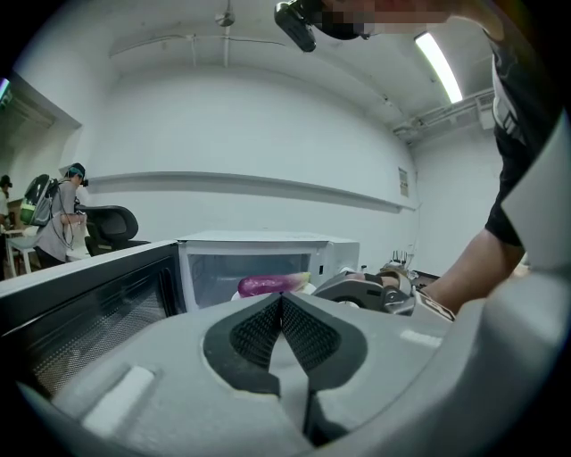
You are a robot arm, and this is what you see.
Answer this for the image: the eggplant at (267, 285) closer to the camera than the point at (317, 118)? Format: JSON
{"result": true}

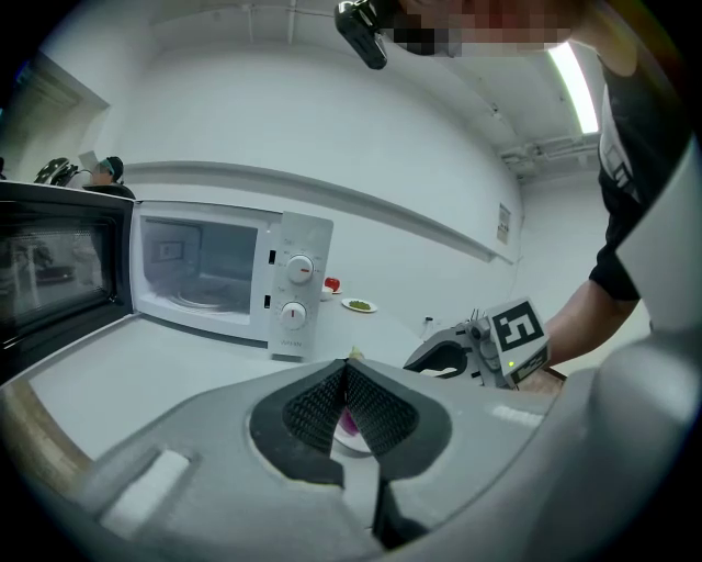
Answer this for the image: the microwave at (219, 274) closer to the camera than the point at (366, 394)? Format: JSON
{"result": false}

